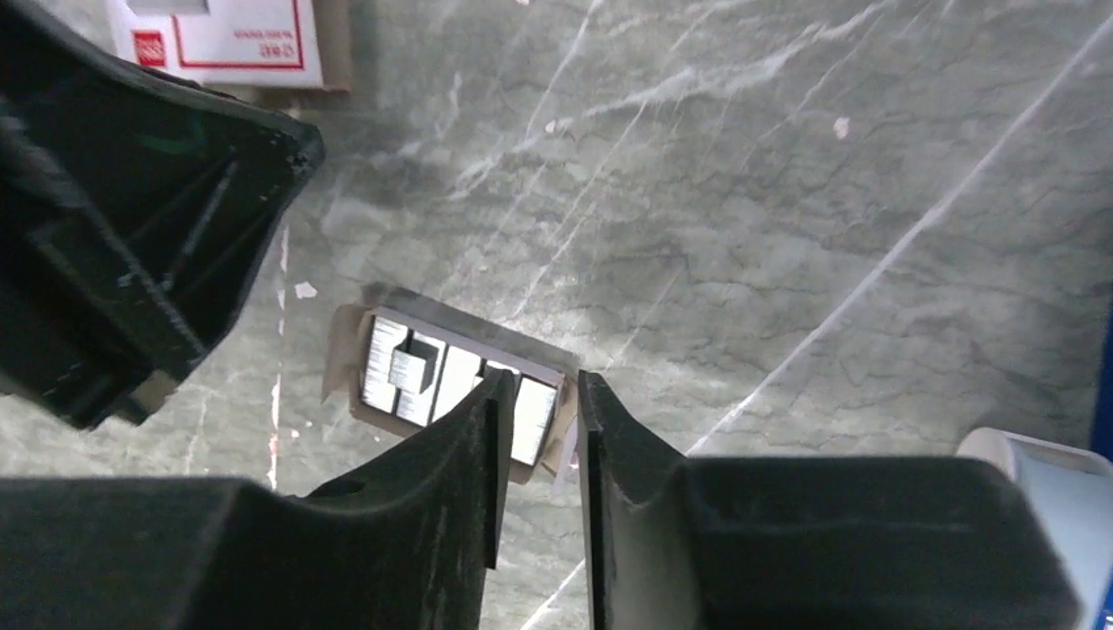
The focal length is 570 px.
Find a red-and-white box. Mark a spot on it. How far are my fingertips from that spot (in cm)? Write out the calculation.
Where the fingertips would meet: at (544, 384), depth ~ 14.9 cm
Red-and-white box: at (230, 42), depth ~ 16.3 cm
Ahead = object depth - fingertip depth = 16.3 - 14.9 = 1.4 cm
Right of the fingertips ~ -9.1 cm
Down from the fingertips ~ -9.6 cm
Distance = sqrt(ahead**2 + right**2 + down**2) = sqrt(1.4**2 + (-9.1)**2 + (-9.6)**2) = 13.3 cm
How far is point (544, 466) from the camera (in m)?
0.201
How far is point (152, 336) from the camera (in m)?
0.117
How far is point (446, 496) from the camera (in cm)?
8.0
